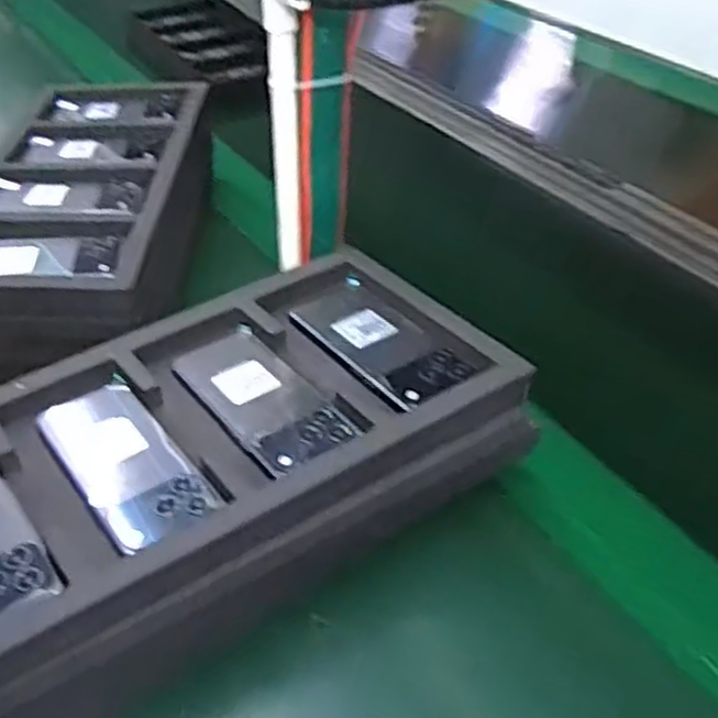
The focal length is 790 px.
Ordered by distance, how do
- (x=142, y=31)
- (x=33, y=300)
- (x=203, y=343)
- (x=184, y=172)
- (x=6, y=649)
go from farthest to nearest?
(x=142, y=31)
(x=184, y=172)
(x=33, y=300)
(x=203, y=343)
(x=6, y=649)

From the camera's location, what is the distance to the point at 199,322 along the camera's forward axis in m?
0.642

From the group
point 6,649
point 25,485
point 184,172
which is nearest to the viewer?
point 6,649

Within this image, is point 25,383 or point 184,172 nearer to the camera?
point 25,383

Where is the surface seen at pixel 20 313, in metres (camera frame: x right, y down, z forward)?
(-0.318, -0.043, 0.716)

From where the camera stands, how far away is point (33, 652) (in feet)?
1.346

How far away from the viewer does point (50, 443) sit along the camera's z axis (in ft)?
1.756

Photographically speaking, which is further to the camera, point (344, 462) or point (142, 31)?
point (142, 31)

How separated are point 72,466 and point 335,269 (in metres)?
0.303

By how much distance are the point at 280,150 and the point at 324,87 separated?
63 millimetres

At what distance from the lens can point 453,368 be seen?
2.026 ft

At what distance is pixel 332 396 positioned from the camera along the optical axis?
0.587 m

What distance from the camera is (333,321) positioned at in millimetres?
662

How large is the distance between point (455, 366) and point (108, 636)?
32.3 centimetres

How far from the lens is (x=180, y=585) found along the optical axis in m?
0.466

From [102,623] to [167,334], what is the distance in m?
0.261

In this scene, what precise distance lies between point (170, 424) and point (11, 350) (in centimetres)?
26.6

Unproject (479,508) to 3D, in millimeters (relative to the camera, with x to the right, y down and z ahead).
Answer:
(95, 122, 648)

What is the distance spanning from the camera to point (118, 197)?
0.828 metres

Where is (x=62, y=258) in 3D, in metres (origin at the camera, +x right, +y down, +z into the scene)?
(-0.280, -0.094, 0.728)

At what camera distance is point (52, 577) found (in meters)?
0.449

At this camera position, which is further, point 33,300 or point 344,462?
point 33,300

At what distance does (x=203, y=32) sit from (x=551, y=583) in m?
1.472
